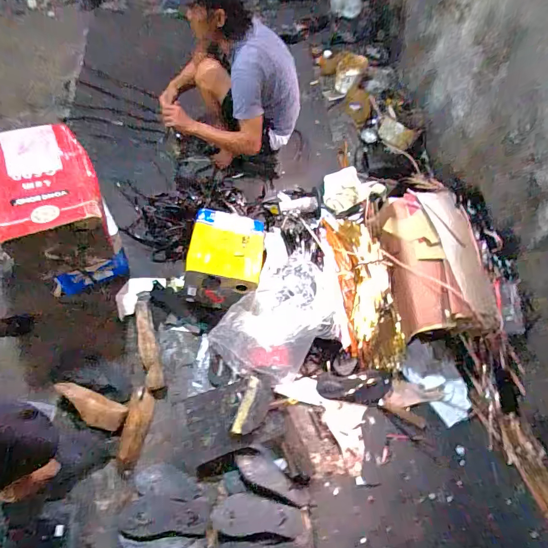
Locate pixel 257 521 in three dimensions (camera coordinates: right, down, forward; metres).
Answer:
(-0.044, 0.681, 1.039)

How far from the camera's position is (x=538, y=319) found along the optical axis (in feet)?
4.22

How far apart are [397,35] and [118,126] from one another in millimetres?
1541

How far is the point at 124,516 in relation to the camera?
1.03 m

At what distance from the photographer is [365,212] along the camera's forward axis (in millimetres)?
1600

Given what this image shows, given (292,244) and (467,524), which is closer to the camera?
(467,524)

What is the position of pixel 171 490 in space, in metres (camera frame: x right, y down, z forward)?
(-0.290, 0.609, 1.062)

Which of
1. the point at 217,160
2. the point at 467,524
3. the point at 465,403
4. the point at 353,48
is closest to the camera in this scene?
the point at 467,524

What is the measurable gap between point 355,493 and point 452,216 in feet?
3.35

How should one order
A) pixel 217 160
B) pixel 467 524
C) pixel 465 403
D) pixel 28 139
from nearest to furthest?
1. pixel 28 139
2. pixel 467 524
3. pixel 465 403
4. pixel 217 160

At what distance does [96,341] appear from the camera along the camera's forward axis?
1266 mm

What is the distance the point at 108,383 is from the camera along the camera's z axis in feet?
3.87

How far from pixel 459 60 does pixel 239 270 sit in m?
1.35

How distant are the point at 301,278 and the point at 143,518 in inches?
33.15

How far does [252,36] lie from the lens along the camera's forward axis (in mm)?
1270

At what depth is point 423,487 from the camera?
1.19 m

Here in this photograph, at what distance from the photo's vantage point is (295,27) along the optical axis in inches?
81.22

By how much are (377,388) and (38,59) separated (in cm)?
202.8

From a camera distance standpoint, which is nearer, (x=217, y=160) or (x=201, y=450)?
(x=201, y=450)

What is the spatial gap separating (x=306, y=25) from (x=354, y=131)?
0.74m

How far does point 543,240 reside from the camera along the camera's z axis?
1.30 metres

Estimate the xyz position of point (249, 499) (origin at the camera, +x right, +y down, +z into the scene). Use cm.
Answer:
(-7.0, 63.6, 106.5)

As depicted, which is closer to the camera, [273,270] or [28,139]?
[28,139]
